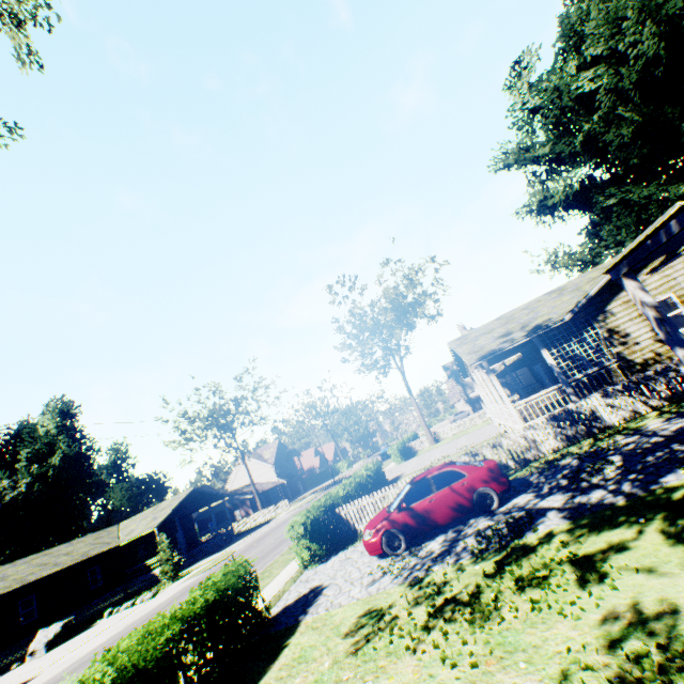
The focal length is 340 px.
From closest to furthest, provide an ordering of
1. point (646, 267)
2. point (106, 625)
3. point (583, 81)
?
point (646, 267) → point (106, 625) → point (583, 81)

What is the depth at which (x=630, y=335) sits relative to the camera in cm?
1473

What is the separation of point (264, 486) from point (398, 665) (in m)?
57.7

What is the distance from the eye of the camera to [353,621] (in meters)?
7.45

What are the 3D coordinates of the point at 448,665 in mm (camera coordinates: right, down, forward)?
(1528, 4645, 4914)

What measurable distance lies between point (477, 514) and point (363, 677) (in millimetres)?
6152

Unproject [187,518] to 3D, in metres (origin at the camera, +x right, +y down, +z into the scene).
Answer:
(-18.53, 21.22, 41.03)

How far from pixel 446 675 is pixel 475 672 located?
43 cm

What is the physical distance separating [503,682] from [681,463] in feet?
22.1

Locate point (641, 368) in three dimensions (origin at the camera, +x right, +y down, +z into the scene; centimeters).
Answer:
(1263, 110, 1441)

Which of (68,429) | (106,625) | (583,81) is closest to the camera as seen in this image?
(106,625)

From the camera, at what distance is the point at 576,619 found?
15.2ft

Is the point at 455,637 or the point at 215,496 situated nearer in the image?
the point at 455,637

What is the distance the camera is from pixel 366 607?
7.81 metres

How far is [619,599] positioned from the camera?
4.66 meters

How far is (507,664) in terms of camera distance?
446 cm

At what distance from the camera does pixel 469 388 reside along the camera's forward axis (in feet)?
151

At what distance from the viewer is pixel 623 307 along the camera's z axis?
49.1 ft

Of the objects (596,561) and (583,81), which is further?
(583,81)

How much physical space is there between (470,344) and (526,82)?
4491cm

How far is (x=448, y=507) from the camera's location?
401 inches

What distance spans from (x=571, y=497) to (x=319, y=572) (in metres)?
8.51

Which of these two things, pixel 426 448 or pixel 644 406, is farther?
pixel 426 448
